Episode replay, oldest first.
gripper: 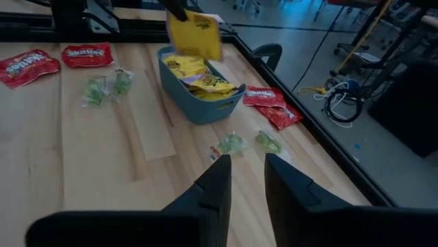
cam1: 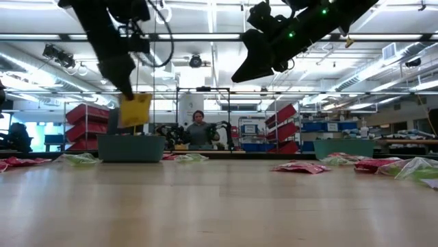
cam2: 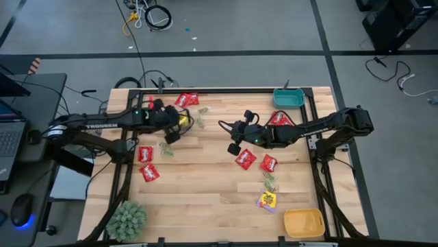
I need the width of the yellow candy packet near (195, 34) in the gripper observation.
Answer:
0.067 metres
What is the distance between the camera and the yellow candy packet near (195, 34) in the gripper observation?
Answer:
0.280 metres
